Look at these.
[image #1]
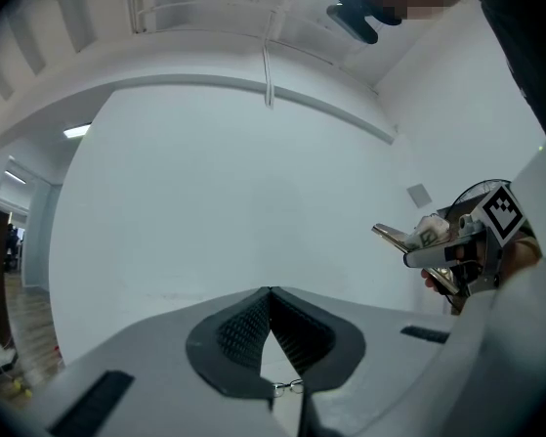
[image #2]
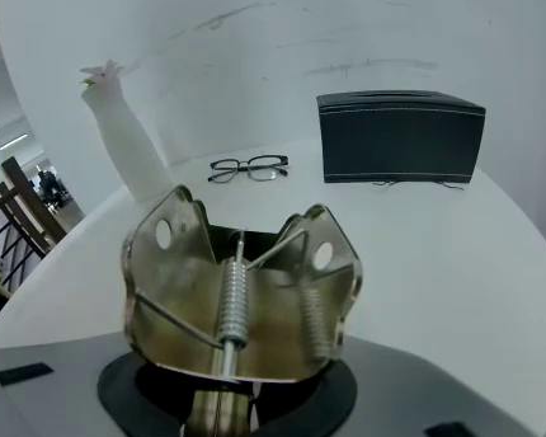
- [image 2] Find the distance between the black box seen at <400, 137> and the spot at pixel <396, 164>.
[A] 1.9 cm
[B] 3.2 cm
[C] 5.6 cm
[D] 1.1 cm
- B
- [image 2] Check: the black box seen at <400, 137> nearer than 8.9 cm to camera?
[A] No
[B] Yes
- A
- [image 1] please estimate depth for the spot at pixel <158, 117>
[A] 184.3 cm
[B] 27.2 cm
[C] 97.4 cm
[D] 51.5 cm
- D
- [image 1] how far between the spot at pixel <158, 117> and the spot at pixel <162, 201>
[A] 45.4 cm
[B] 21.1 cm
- A
